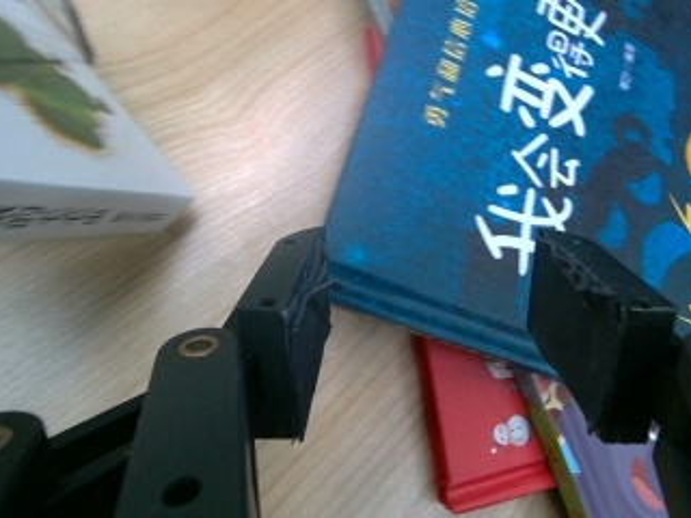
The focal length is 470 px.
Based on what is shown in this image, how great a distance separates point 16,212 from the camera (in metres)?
0.086

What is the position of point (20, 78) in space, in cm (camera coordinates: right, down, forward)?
(-7.0, -3.9, 10.6)

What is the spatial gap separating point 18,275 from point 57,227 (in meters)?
0.054

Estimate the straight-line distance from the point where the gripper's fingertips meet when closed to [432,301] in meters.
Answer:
0.023

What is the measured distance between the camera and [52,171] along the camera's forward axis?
3.57 inches

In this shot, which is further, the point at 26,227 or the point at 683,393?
the point at 26,227

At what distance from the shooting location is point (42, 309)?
0.456ft

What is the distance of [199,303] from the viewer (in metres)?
0.148

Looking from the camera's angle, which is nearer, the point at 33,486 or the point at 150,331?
the point at 33,486

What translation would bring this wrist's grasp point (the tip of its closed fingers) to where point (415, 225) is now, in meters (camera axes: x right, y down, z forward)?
(0.001, -0.016, 0.026)

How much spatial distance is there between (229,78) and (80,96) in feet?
0.177

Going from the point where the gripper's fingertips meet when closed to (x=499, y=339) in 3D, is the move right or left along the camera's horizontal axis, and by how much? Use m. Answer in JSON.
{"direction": "right", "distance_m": 0.026}

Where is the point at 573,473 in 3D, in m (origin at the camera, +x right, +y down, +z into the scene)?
(0.070, 0.066, 0.138)

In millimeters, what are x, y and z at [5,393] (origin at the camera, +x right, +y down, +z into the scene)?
(-91, 36, 132)

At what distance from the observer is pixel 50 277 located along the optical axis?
141mm

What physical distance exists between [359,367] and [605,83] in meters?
0.139

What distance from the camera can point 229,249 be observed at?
0.154 metres

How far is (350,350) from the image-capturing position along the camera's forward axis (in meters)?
0.154

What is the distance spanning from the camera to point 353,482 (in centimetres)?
14.5

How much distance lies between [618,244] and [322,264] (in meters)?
0.112

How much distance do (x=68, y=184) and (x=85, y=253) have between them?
0.193 feet

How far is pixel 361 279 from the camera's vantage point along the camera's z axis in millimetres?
131

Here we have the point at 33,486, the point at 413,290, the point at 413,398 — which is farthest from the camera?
the point at 413,398

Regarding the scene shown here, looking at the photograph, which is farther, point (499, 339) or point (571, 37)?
point (571, 37)

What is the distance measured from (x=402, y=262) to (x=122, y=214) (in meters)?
0.073

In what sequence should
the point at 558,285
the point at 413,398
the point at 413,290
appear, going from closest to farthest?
the point at 558,285 < the point at 413,290 < the point at 413,398

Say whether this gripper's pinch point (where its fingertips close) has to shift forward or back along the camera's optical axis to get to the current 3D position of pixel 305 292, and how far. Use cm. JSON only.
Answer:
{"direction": "back", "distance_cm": 2.8}
